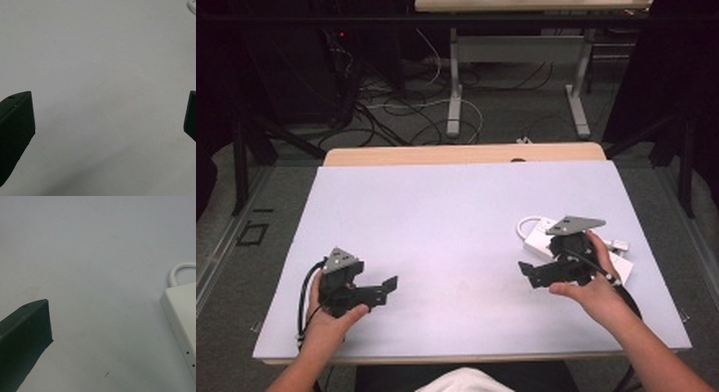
Question: how far away is the surface at (56, 297) from the camera in this shot
Tell me briefly.
Answer: The surface at (56, 297) has a depth from the camera of 22.7 cm.

Question: What distance separates the surface at (194, 364) from the camera? Tell me briefly.
Answer: From where the picture was taken, the surface at (194, 364) is about 15.7 cm away.

Question: Depth estimate for the surface at (131, 220), please. Tell me briefly.
Answer: The surface at (131, 220) has a depth from the camera of 29.0 cm.

Question: quick q: the surface at (50, 264) under 11 cm from the cam? Return a boolean.
Answer: false

Question: What's the camera's distance to the surface at (167, 229)? Tell me briefly.
Answer: The estimated depth of the surface at (167, 229) from the camera is 27.4 cm.

Question: Between the surface at (24, 301) and the surface at (194, 364), how far is it? Tell me briefly.
Answer: The Euclidean distance from the surface at (194, 364) to the surface at (24, 301) measures 20.1 cm.

Question: What's the 3D distance the surface at (50, 264) to the surface at (131, 220)? Tell me briefly.
Answer: The distance of the surface at (50, 264) from the surface at (131, 220) is about 15.0 cm.

